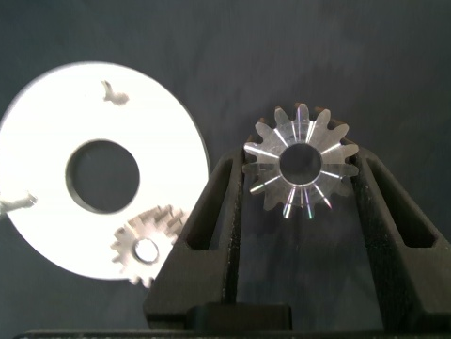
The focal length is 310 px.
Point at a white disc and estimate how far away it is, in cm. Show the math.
Location: (60, 117)
Opposite edges: (23, 236), (164, 89)
Apparent span = √((164 - 23)² + (236 - 89)²) = 204 px
True span ≈ 13.7 cm
Depth = focal length × true span / apparent span = 310 × 13.7 / 204 = 20.8 cm
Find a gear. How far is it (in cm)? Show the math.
Location: (300, 137)
Opposite edges: (300, 104), (300, 206)
Apparent span = 206 - 104 = 102 px
True span ≈ 3.7 cm
Depth = focal length × true span / apparent span = 310 × 3.7 / 102 = 11.2 cm
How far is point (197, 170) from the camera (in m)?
0.192
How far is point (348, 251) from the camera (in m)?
0.201
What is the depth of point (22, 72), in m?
0.194
